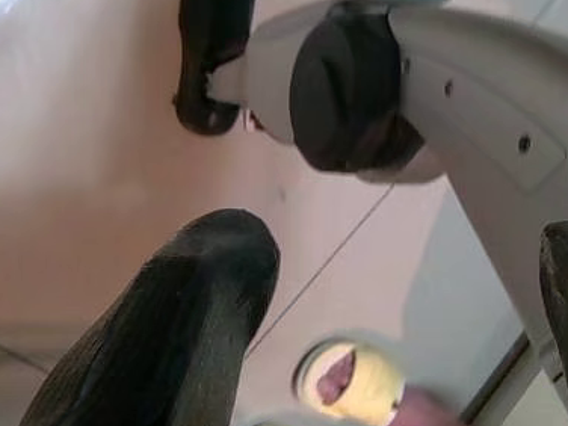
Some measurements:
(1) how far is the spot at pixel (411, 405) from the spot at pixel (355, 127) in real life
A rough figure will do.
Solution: Approx. 0.69 metres.
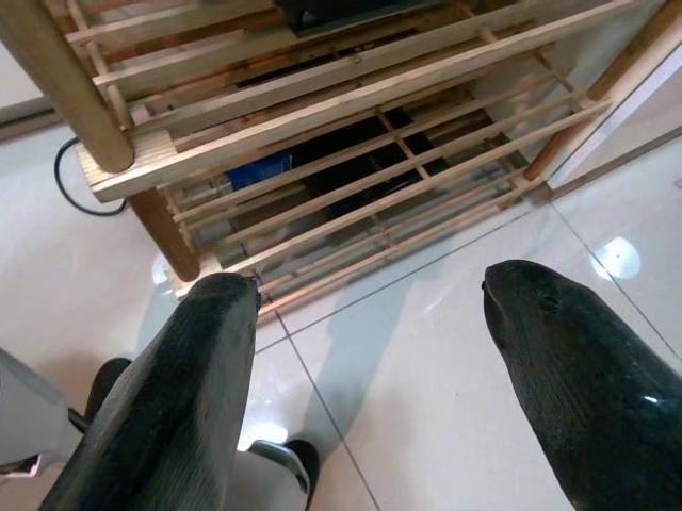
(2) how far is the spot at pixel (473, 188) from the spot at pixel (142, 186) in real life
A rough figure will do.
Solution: Approx. 0.67 metres.
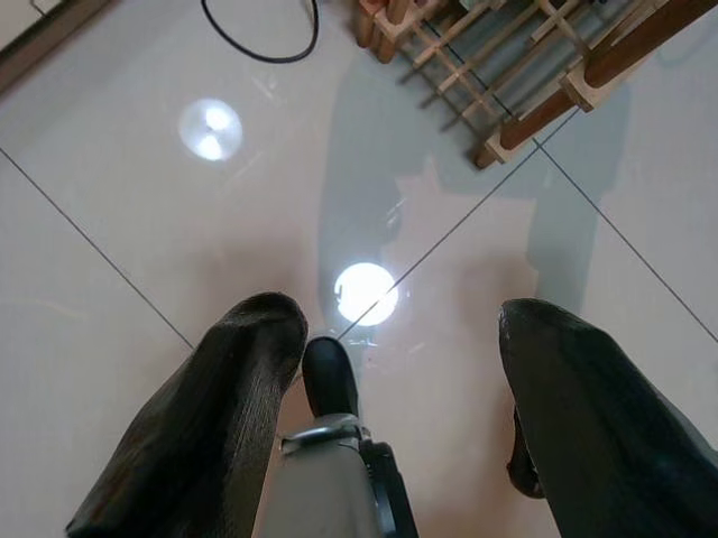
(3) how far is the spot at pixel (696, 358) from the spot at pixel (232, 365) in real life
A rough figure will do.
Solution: Approx. 0.86 metres.
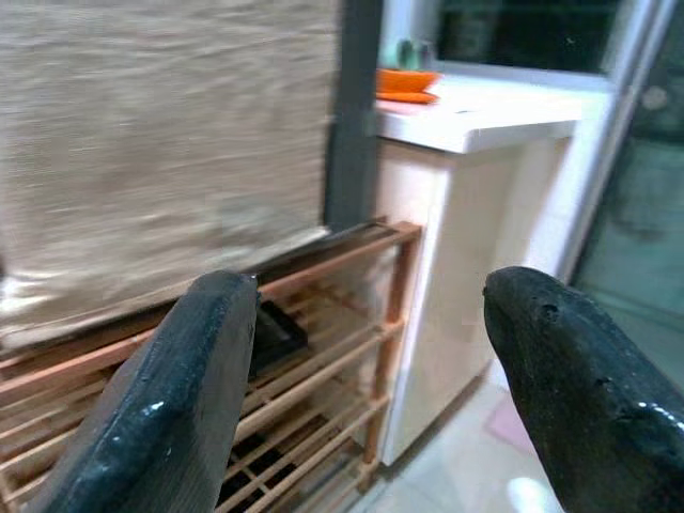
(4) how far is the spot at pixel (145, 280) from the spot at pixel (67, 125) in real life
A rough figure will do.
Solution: Approx. 0.14 metres.
